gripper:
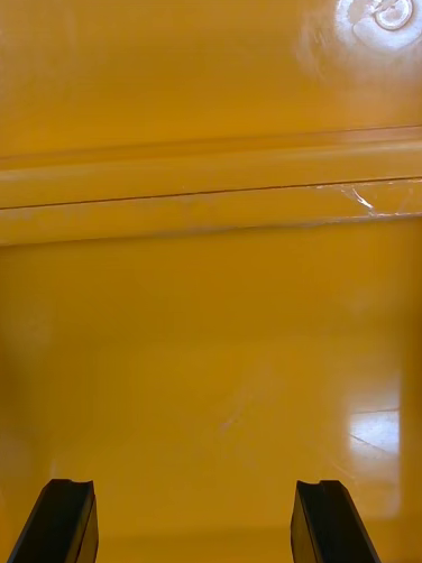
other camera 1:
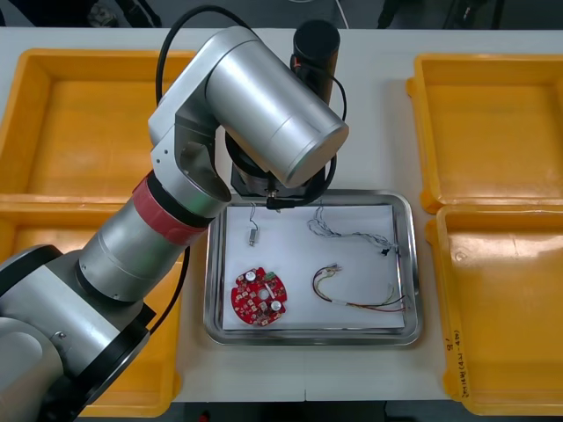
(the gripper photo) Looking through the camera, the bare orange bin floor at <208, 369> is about 27.6cm away.
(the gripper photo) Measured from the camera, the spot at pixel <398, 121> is 23.7cm away.
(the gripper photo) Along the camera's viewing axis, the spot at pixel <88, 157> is 20.1cm out.
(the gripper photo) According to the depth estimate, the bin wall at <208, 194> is 18.0cm from the camera.
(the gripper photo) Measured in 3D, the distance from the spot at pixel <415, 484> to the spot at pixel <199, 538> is 15.7cm.
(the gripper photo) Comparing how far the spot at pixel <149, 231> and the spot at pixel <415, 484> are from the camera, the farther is the spot at pixel <415, 484>.
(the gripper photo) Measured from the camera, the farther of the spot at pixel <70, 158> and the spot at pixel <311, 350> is the spot at pixel <311, 350>.
